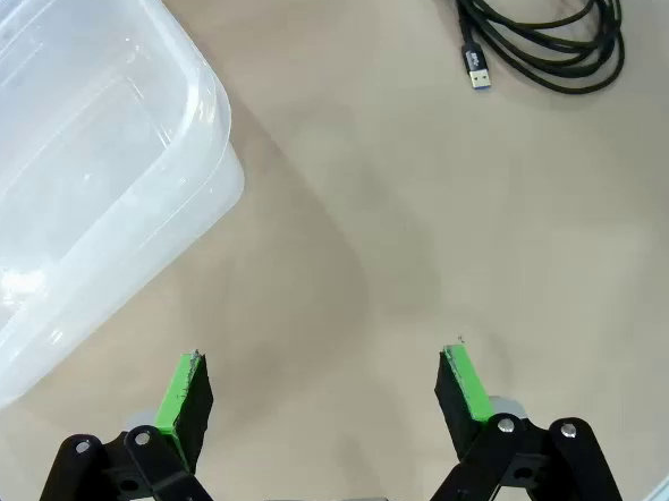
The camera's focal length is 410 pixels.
- distance camera the surface at (365, 274)
Report lengths in cm. Just the number.
= 24.2
- Estimate the distance between the camera and the surface at (104, 15). Report lengths in cm. Just the number.
= 22.5
- Work out how far the surface at (415, 153) is from the camera's viewpoint. Report lengths in cm. Just the number.
= 24.7
- In this photo, does the surface at (319, 432) lie less than 10 cm from the point the shot was taken from?
= no
- Say the depth of the surface at (666, 286). Report lengths in cm. Just the number.
= 22.2
- Say the depth of the surface at (94, 11). Report lengths in cm. Just the number.
= 21.9
